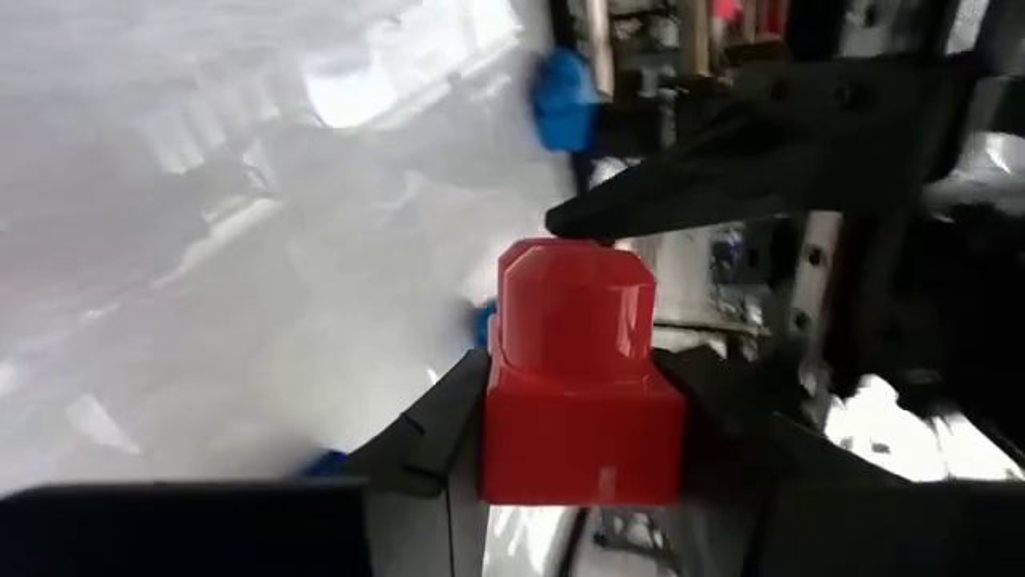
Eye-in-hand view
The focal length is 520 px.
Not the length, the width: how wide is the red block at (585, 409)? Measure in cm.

About 2.9 cm

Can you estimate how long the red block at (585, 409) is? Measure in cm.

About 4.2 cm

